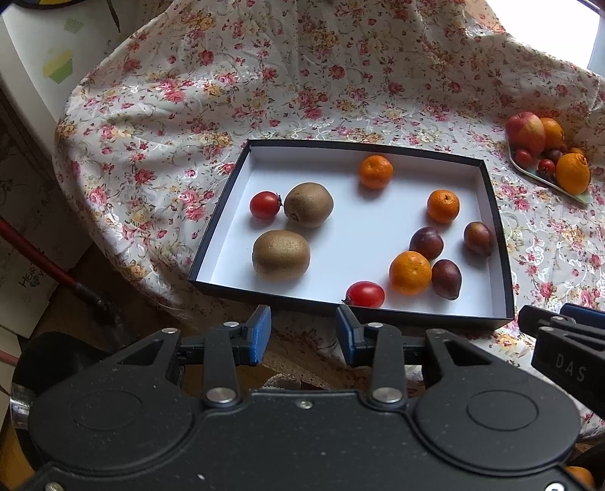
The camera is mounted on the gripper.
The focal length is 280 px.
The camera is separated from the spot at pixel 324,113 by 44.5 cm.
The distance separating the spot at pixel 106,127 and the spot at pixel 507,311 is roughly 51.1 cm.
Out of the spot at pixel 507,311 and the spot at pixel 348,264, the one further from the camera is the spot at pixel 348,264.
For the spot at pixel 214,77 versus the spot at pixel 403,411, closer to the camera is the spot at pixel 403,411.
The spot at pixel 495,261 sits 25.6 cm from the camera.
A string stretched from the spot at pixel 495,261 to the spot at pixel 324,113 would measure 35.3 cm.
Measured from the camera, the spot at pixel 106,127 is 28.1 cm away.
